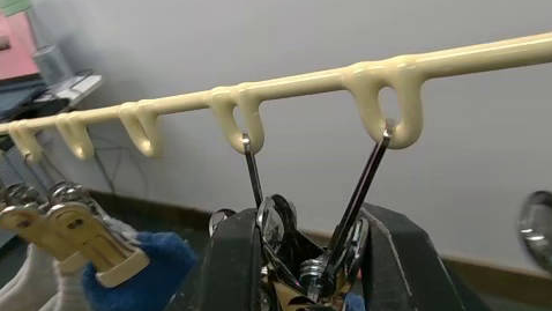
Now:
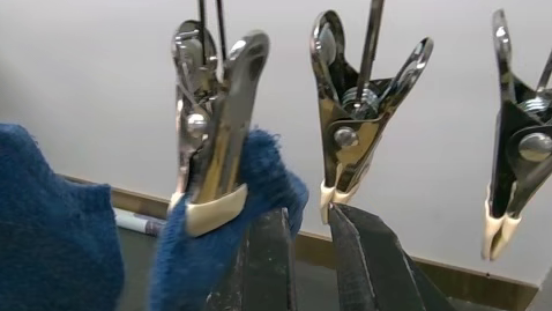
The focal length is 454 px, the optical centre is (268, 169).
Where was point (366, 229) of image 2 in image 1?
on the gripper
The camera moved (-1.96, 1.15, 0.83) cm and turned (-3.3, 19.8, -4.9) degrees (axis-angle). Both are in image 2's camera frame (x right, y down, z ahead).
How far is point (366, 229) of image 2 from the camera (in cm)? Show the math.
In image 1: it moves with the camera, so can't triangulate
Depth by eye ≈ 8.6 cm
